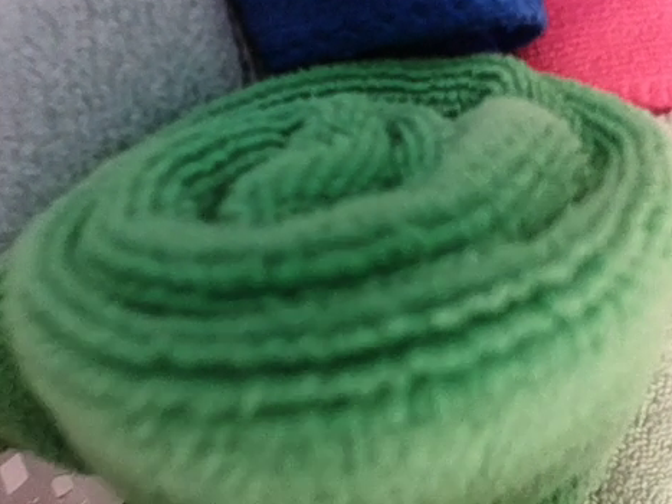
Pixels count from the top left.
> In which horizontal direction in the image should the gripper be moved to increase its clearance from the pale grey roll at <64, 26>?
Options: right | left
right
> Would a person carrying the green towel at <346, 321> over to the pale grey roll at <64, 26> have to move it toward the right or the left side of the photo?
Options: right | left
left
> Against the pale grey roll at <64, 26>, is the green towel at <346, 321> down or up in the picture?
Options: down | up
down
